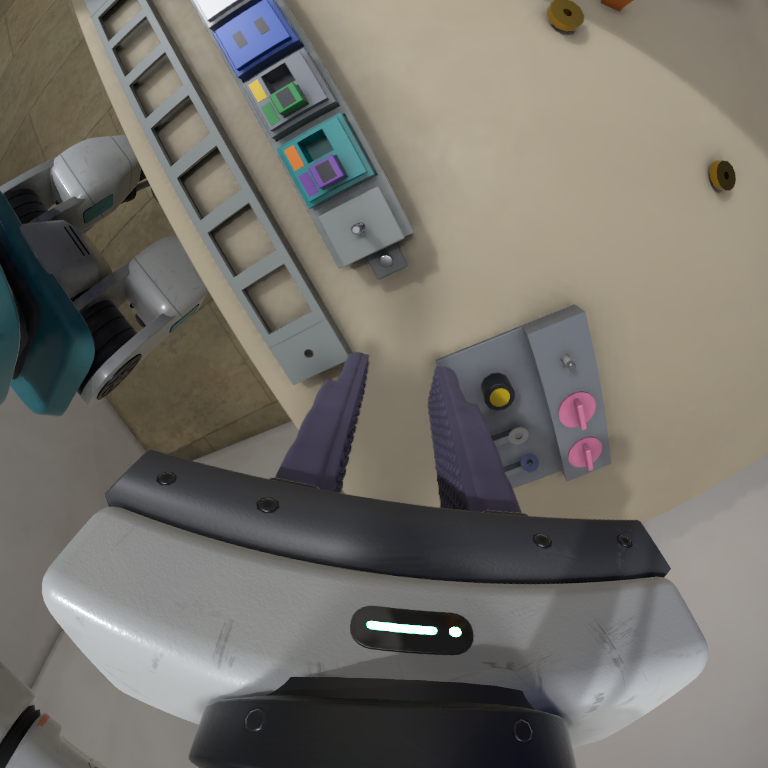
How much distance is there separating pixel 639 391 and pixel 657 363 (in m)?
0.031

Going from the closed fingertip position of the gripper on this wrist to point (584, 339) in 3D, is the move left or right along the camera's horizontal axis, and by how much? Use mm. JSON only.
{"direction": "right", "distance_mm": 141}

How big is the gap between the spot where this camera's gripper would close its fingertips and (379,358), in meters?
0.087

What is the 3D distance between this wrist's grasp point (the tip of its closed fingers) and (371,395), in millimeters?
103

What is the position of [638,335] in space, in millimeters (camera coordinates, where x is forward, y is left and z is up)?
(263, -216, 41)

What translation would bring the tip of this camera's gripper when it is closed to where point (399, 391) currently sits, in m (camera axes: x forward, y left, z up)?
(0.097, -0.004, -0.009)

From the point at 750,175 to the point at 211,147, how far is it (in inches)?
17.67

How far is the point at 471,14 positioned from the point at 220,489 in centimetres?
30.5

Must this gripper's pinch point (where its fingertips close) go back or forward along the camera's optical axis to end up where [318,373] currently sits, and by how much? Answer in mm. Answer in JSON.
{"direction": "forward", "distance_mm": 80}

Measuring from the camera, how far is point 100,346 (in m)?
0.397

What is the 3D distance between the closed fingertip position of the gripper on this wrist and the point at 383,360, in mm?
87

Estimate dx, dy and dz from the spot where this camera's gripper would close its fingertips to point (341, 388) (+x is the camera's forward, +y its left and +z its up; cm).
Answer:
(-5.5, 2.6, -0.4)

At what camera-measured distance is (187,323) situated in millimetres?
1158

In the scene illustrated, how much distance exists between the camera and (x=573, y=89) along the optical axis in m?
0.179

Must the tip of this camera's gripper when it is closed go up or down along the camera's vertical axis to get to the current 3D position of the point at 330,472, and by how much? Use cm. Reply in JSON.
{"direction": "down", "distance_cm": 2.7}

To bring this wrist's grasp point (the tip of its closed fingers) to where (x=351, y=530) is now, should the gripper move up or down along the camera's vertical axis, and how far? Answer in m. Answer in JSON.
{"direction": "down", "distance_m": 0.031}

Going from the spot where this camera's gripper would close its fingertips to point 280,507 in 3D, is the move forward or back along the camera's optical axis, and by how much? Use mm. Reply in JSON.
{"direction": "back", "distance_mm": 138}

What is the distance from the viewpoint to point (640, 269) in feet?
0.777

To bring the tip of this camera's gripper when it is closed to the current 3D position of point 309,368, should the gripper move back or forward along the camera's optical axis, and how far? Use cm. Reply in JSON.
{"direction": "forward", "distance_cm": 7.8}

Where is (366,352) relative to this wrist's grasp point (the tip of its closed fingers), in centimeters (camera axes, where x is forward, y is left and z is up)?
(8.3, 2.2, 2.2)
